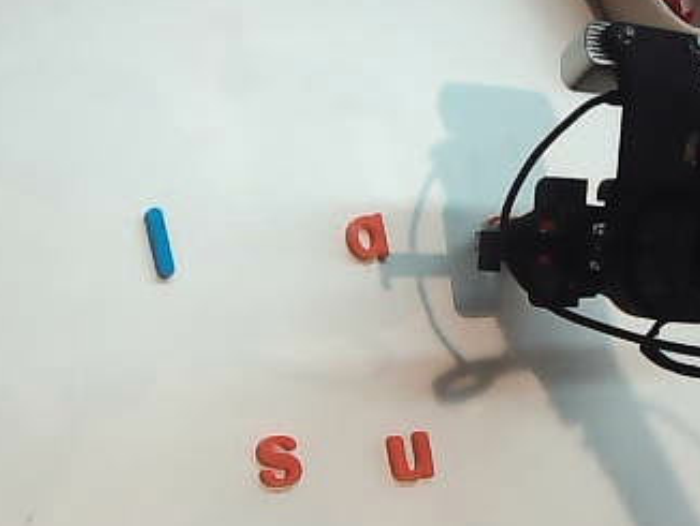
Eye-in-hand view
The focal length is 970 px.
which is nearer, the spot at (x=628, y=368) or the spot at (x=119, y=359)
the spot at (x=119, y=359)

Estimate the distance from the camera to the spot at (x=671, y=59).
0.443 meters

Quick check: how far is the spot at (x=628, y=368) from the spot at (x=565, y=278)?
0.141 meters

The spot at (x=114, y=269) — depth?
0.430 meters

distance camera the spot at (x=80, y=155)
0.437 meters

